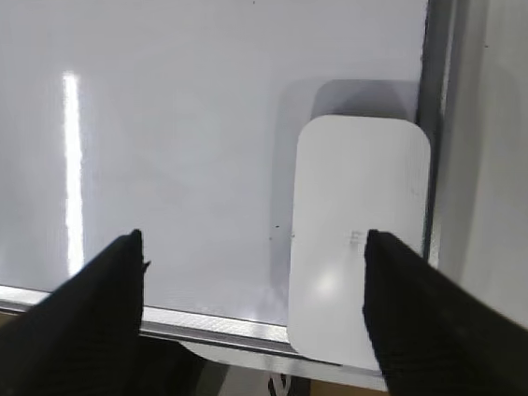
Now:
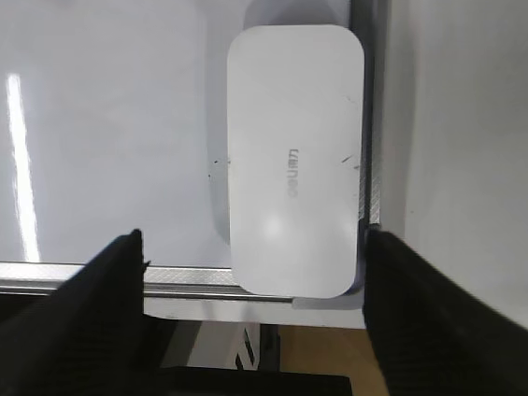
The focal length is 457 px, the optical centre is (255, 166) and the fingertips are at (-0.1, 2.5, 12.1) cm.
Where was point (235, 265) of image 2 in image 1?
[291, 325]
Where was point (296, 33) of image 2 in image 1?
[365, 125]
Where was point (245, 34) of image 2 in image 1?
[316, 121]
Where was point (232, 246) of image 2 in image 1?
[290, 307]
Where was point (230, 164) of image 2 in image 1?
[293, 238]
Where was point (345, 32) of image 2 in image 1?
[413, 127]
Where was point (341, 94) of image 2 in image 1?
[404, 186]
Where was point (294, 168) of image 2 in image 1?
[356, 249]
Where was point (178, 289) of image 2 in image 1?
[230, 339]
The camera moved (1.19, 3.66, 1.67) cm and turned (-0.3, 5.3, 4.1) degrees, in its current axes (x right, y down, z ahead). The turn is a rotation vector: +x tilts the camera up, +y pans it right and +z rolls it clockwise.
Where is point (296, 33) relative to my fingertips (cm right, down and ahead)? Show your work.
Same point in image 1: (365, 125)
Lens distortion: small
With the camera's turn undone = (365, 125) rotated by (0.3, -5.3, -4.1) degrees = (318, 117)
Disparity in y = 117 - 33 = 84 px
Pixels from centre = 117 - 166 = -49 px
Depth = (focal length · move down - pixels from centre · move ahead) / disparity = (457 · 3.66 - (-49) · 1.67) / 84 = (1672.62 - (-81.83)) / 84 = 1754.45 / 84 = 20.9 cm
Right of the camera = (x - centre x) · depth / focal length = (296 - 255) · 20.9 / 457 = 1.9 cm
Down from the camera = (y - centre y) · depth / focal length = (33 - 166) · 20.9 / 457 = -6.1 cm
From the fingertips = (right, down, depth) - fingertips = (1.9, -6.1, 20.9) - (-0.1, 2.5, 12.1) = (2.0, -8.6, 8.8) cm
Between the fingers? no
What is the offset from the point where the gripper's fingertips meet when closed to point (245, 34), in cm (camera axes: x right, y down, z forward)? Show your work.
Same point in image 1: (316, 121)
Lens distortion: small
With the camera's turn undone = (316, 121) rotated by (0.3, -5.3, -4.1) degrees = (270, 116)
Disparity in y = 116 - 34 = 82 px
Pixels from centre = 116 - 166 = -50 px
Depth = (focal length · move down - pixels from centre · move ahead) / disparity = (457 · 3.66 - (-50) · 1.67) / 82 = (1672.62 - (-83.5)) / 82 = 1756.12 / 82 = 21.4 cm
Right of the camera = (x - centre x) · depth / focal length = (245 - 255) · 21.4 / 457 = -0.5 cm
Down from the camera = (y - centre y) · depth / focal length = (34 - 166) · 21.4 / 457 = -6.2 cm
From the fingertips = (right, down, depth) - fingertips = (-0.5, -6.2, 21.4) - (-0.1, 2.5, 12.1) = (-0.4, -8.7, 9.3) cm
Between the fingers? no
